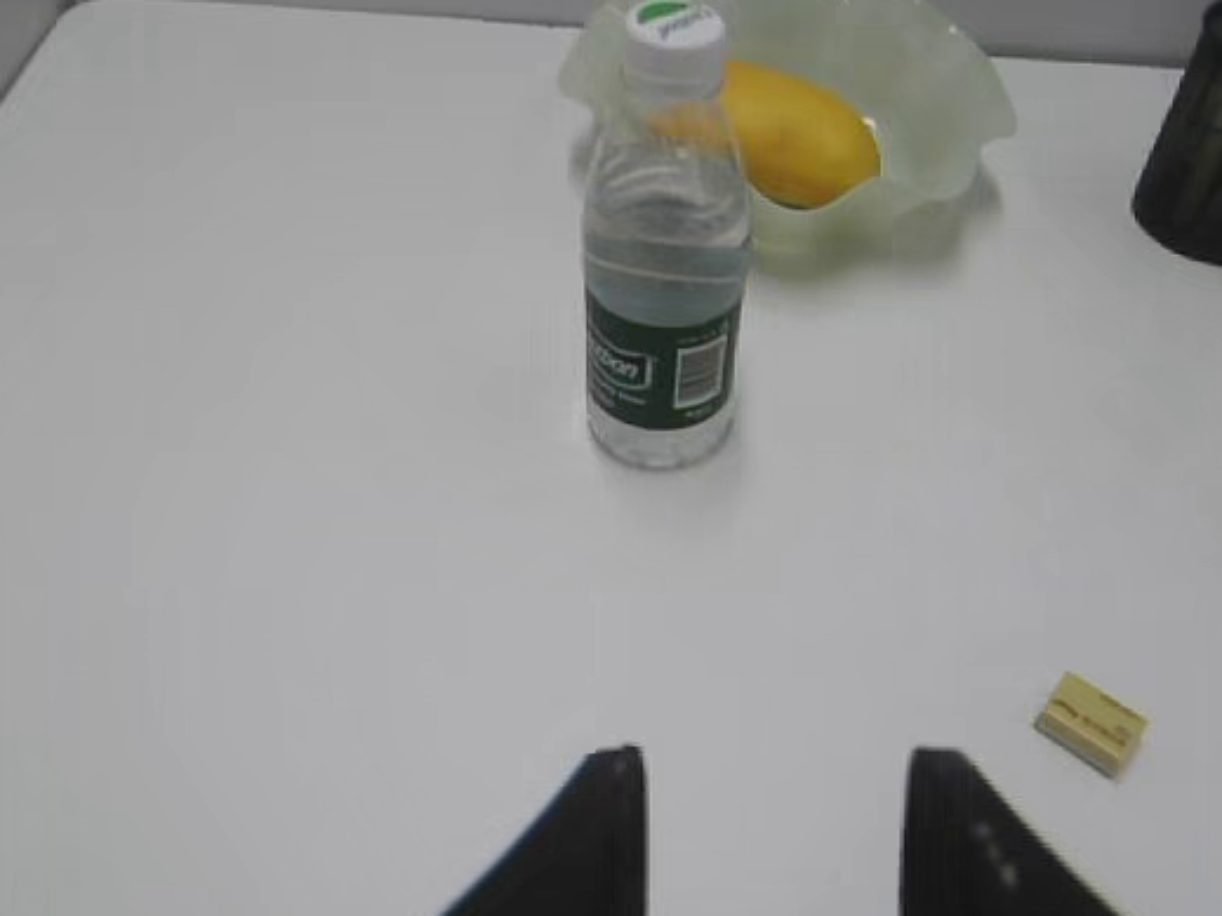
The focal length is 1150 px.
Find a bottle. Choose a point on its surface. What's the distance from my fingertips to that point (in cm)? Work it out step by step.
Where the fingertips would meet: pixel (773, 862), depth: about 12.0 cm
Bottle: pixel (665, 262), depth: about 38.3 cm
Ahead = object depth - fingertip depth = 38.3 - 12.0 = 26.3 cm
Right of the fingertips: about -3.0 cm
Down from the fingertips: about -12.0 cm
Straight-line distance = sqrt(ahead^2 + right^2 + down^2) = sqrt(26.3^2 + (-3.0)^2 + (-12.0)^2) = 29.1 cm
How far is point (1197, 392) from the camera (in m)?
0.522
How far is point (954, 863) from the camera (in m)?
0.094
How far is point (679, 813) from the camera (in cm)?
36.8
